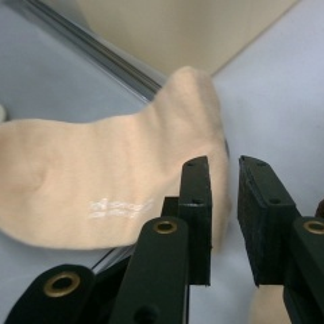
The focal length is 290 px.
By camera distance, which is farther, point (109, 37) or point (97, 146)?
point (109, 37)

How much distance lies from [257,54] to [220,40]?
0.141ft

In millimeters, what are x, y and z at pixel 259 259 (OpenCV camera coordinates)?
(26, 26, 74)

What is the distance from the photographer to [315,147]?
6.33 inches

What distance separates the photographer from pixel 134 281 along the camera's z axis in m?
0.053

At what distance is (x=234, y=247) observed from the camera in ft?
0.455

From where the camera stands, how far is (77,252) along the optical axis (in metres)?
0.147

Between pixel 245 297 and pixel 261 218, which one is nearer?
pixel 261 218

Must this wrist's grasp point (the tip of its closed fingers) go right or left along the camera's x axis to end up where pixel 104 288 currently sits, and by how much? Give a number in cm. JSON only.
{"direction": "left", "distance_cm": 3.4}

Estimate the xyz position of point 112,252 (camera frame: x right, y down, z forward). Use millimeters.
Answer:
(-22, 43, 141)

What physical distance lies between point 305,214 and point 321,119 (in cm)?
6.5

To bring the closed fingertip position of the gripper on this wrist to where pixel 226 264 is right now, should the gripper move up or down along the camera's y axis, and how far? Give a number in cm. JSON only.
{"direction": "down", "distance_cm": 4.3}

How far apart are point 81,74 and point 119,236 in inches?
5.62

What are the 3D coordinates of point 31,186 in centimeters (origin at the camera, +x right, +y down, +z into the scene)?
(-6.9, 1.3, 16.6)

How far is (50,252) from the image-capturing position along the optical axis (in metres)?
0.152

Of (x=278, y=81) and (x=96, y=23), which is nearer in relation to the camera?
(x=278, y=81)

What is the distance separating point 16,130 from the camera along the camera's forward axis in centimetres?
17.8

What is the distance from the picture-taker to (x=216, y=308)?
0.129 metres

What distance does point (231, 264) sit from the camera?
0.138 m

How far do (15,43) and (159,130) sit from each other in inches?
7.28

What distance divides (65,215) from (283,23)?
211 mm

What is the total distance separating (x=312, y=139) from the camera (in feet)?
0.538

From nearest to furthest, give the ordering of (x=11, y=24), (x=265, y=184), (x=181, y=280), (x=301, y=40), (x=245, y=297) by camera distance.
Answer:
1. (x=181, y=280)
2. (x=265, y=184)
3. (x=245, y=297)
4. (x=301, y=40)
5. (x=11, y=24)

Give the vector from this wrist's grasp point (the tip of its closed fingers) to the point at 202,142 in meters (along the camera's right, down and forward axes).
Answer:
(-0.004, -0.015, 0.024)

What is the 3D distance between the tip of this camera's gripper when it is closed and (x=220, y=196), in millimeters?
16

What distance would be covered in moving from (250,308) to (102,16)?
0.205 m

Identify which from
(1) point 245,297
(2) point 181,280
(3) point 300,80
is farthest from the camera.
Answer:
(3) point 300,80
